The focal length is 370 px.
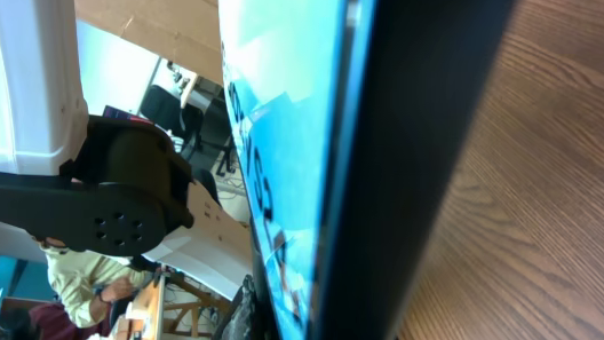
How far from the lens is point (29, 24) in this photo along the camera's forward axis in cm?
18.1

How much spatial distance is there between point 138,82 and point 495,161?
3149mm

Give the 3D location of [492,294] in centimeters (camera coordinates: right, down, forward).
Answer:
(19.7, 12.9, 39.7)

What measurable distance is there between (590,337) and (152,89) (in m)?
3.196

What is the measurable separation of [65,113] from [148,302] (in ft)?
4.913

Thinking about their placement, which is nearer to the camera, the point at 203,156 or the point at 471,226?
the point at 471,226

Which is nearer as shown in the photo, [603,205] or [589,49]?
[603,205]

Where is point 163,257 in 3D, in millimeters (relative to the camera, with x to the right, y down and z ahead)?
(-118, 74, 308)

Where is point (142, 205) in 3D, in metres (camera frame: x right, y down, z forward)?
(-0.110, 0.024, 0.248)

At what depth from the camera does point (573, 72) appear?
1.334 feet

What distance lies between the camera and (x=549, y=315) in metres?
0.350

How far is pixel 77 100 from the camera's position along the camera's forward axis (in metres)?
0.237

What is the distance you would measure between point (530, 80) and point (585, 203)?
16.1cm

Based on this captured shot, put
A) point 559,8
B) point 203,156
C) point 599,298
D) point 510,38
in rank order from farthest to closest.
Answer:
1. point 203,156
2. point 510,38
3. point 559,8
4. point 599,298

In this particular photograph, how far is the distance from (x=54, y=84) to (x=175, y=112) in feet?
10.192

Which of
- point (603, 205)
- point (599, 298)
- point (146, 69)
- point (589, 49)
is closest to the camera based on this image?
point (599, 298)

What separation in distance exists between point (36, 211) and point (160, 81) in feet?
10.464

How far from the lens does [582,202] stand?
35.9 centimetres

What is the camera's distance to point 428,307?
45.3 centimetres

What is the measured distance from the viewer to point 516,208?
16.01 inches

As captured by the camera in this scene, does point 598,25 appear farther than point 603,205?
Yes

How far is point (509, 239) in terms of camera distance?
40.2 cm

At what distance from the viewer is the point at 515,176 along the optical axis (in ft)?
1.378
